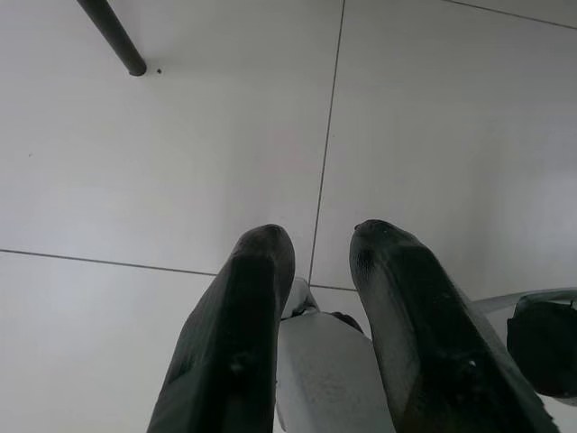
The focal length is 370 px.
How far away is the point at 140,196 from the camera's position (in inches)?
23.94

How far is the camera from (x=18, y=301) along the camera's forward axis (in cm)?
58.6

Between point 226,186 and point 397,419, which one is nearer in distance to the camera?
point 397,419

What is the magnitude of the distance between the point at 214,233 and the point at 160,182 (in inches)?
4.87

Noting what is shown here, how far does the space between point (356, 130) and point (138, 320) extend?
50.6 cm

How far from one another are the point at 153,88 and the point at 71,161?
0.183 metres

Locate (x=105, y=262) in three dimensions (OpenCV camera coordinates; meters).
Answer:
(-0.315, 0.083, 0.601)

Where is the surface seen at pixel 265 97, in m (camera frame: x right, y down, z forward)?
(-0.049, -0.201, 0.631)

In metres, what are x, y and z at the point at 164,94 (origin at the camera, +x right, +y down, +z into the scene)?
(-0.218, -0.200, 0.607)

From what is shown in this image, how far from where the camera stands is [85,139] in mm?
597

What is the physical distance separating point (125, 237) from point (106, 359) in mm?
206

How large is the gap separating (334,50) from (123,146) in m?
0.405

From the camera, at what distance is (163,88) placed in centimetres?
60.6

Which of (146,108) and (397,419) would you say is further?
(146,108)

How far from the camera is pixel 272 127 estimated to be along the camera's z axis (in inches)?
25.01

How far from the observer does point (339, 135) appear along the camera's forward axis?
65.6cm

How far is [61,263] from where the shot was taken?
596 millimetres

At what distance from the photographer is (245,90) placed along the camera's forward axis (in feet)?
2.051

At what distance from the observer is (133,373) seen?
1.974 feet

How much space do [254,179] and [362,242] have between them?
55.5 centimetres

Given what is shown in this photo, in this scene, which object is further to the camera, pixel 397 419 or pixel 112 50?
pixel 112 50
